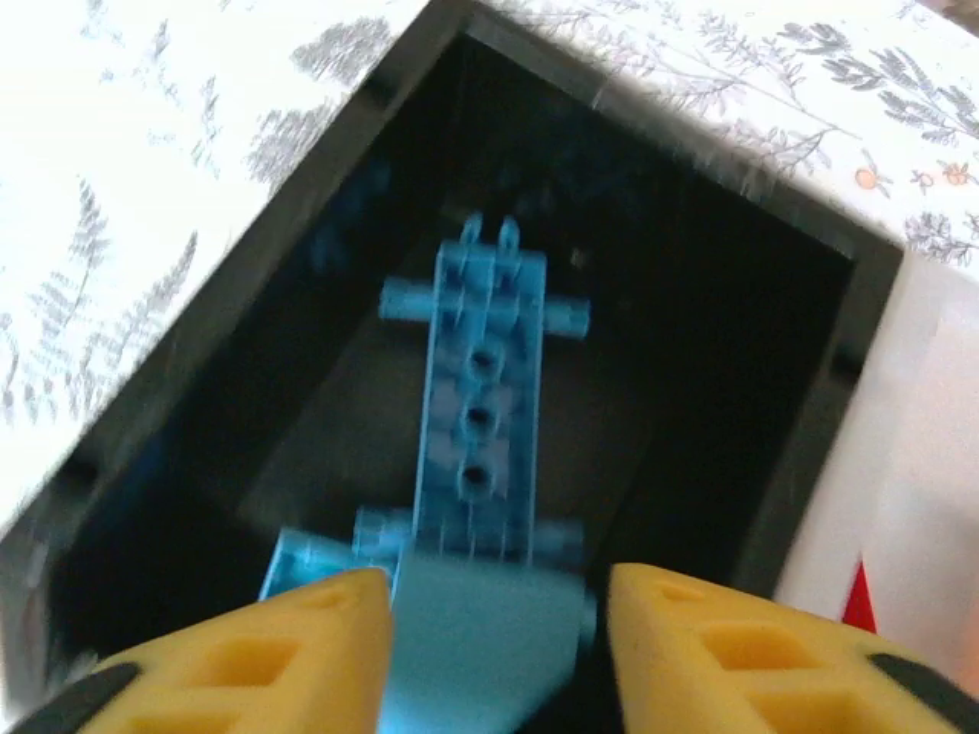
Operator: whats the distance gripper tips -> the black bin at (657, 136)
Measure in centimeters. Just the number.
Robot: 10
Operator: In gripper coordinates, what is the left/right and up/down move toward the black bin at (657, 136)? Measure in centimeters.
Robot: 4 right / 6 up
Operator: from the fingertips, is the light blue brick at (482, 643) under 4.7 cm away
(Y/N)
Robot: Y
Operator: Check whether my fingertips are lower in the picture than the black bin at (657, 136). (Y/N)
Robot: Y
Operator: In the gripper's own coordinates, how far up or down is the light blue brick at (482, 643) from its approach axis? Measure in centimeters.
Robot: 3 down
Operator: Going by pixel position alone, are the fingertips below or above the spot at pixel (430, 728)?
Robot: above
